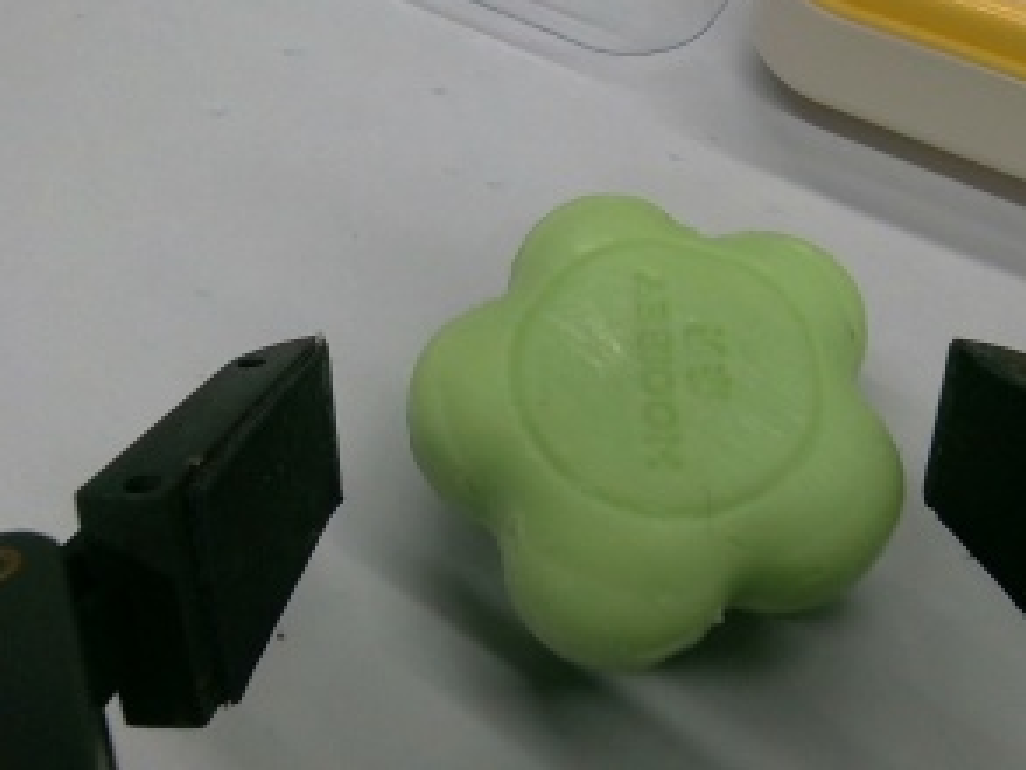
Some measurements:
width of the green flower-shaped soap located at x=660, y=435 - 5.8 cm
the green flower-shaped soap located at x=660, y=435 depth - 8.9 cm
